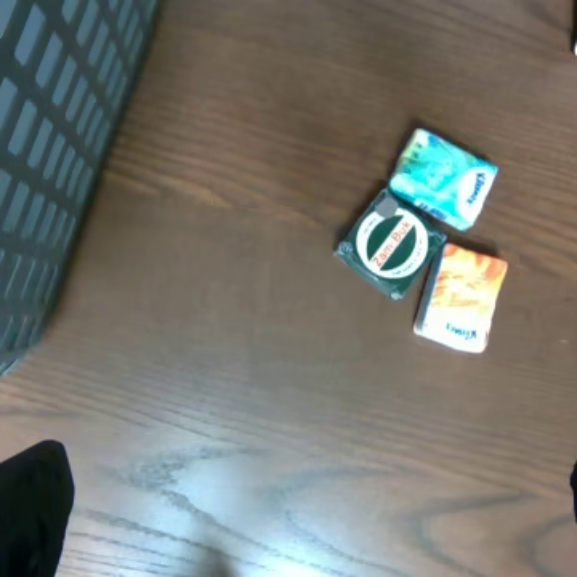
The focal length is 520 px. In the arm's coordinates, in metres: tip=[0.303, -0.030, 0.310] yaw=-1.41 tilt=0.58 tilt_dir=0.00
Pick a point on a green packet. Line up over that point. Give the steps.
Green packet: at (390, 246)
Where the gripper would land: (274, 376)
Error right in the picture: about 0.086 m
Error up in the picture: about 0.100 m
Picture right, in the arm's axes = (cos(yaw), sin(yaw)) = (cos(-1.41), sin(-1.41)) = (0.160, -0.987)
Picture up, in the arm's axes = (-sin(yaw), cos(yaw)) = (0.987, 0.160)
Move = error right * picture right + error up * picture up = 0.086 * (0.160, -0.987) + 0.100 * (0.987, 0.160) = (0.112, -0.069) m
Target = tip + move = (0.303, -0.030) + (0.112, -0.069) = (0.415, -0.099) m
Distance to move = sqrt(0.112^2 + (-0.069)^2) = 0.132 m
Already lined up (within 0.02 m)? 0.132 >= 0.02, so no
